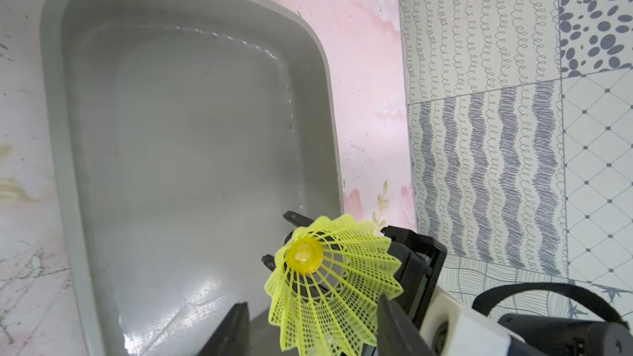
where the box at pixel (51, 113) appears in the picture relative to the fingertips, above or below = above
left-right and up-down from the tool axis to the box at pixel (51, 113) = 151 millimeters left / 39 millimeters up
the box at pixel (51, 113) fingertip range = 181 millimeters
